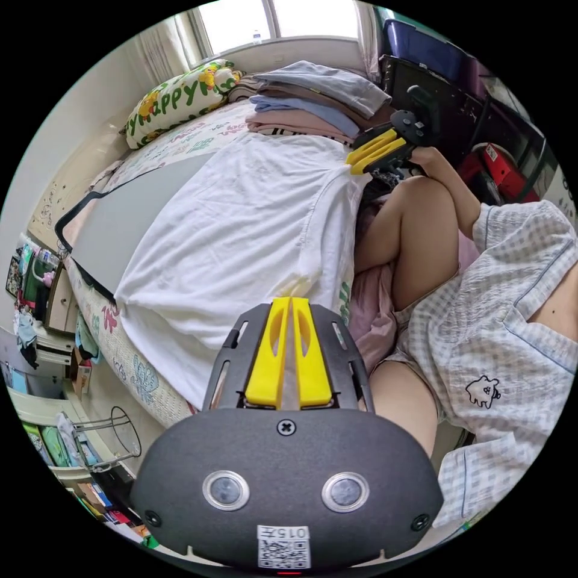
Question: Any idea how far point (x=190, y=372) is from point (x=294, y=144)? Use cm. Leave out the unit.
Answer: 54

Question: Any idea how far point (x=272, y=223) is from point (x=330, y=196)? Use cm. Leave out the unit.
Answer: 11

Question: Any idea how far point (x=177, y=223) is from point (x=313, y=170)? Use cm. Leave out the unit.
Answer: 30

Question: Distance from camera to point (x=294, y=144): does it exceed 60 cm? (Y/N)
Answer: N

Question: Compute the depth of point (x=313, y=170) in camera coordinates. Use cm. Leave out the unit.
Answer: 28

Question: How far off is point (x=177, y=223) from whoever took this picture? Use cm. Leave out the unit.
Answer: 28

